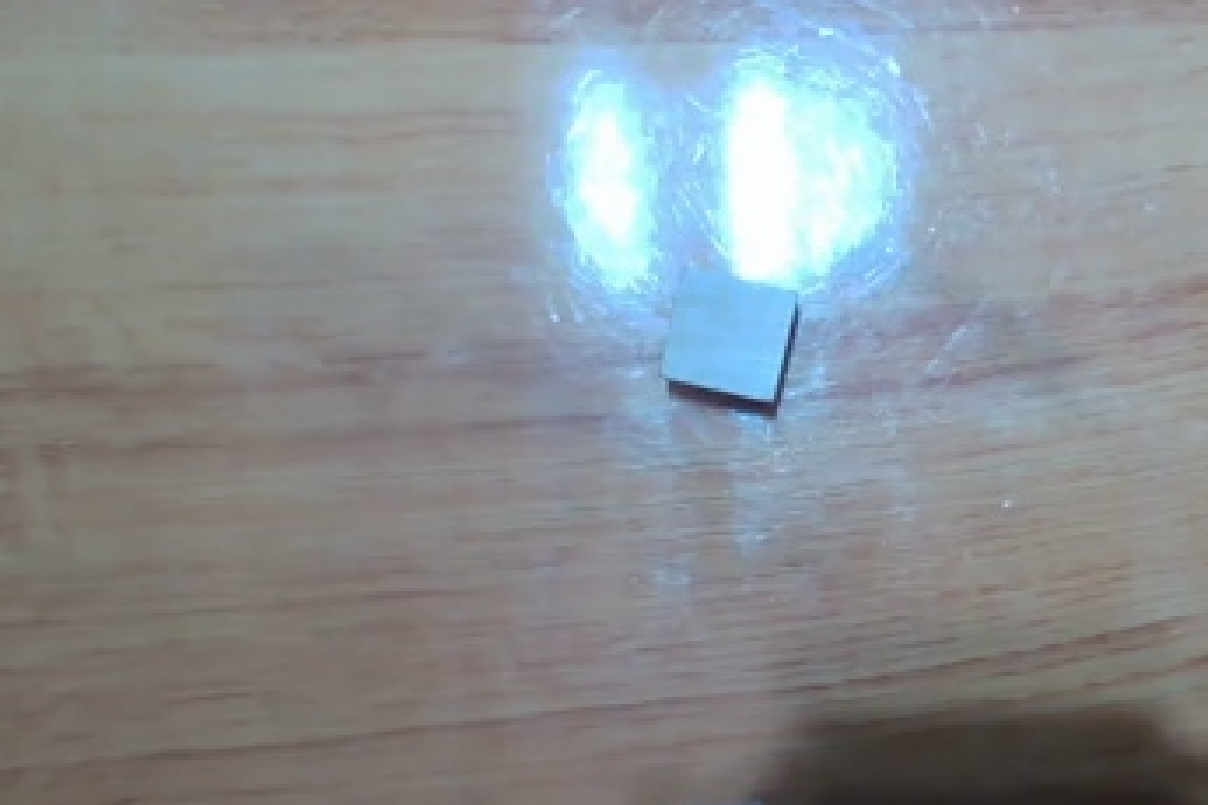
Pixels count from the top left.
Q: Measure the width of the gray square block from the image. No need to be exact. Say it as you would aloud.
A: twenty-nine millimetres
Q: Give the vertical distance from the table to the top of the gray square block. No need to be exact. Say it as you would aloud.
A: twenty-nine millimetres
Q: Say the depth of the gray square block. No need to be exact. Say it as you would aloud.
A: three hundred ninety-eight millimetres
